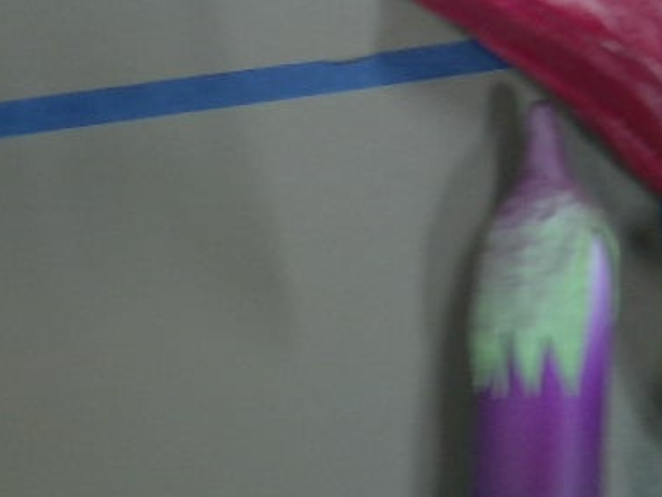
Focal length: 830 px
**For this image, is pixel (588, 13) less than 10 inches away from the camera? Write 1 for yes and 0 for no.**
1

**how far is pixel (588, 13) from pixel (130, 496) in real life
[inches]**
~7.2 inches

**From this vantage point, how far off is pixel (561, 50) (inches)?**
~8.7 inches

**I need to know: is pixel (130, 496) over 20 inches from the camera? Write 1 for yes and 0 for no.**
0

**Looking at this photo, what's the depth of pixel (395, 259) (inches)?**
~9.3 inches

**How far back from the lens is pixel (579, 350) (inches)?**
~8.9 inches

